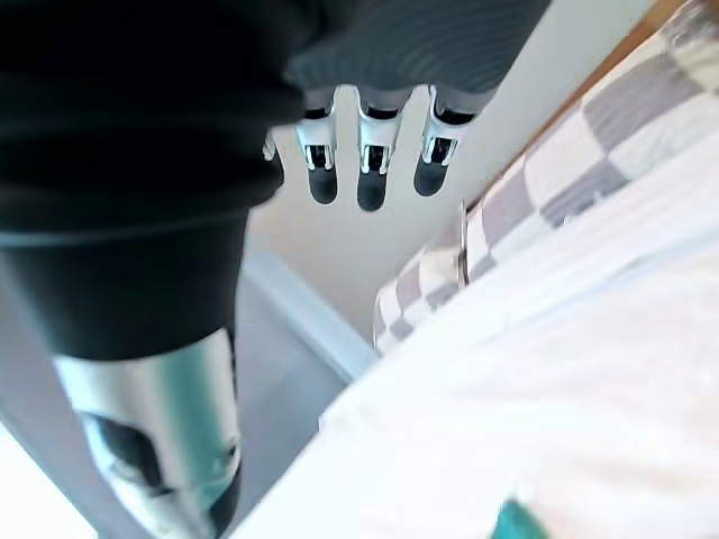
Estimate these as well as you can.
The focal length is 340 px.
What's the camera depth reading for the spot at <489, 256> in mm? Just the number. 850
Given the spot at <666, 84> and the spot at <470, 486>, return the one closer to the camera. spot at <470, 486>
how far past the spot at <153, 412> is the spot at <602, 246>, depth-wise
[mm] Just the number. 399
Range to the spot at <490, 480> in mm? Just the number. 313
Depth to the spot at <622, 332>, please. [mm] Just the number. 325
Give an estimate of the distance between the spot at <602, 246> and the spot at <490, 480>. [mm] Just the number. 336
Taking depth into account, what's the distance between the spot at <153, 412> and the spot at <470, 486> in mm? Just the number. 350
